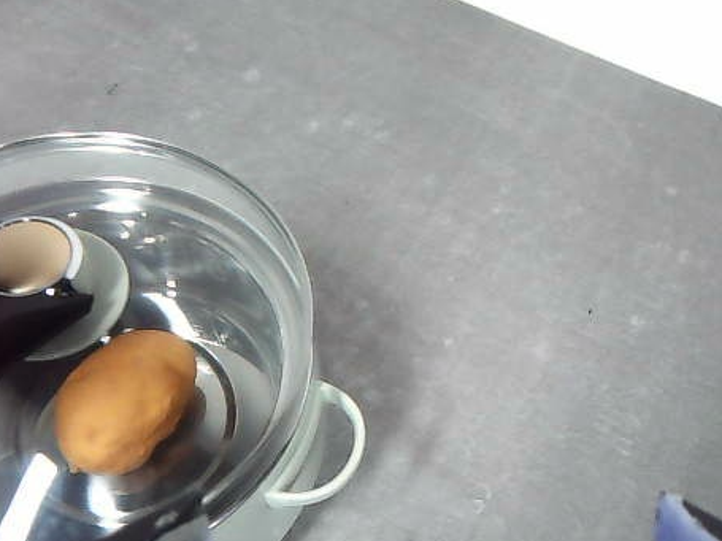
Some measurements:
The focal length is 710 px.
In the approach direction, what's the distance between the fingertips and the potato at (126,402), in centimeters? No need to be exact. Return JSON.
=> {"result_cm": 25}
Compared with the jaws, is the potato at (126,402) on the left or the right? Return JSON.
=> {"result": "left"}
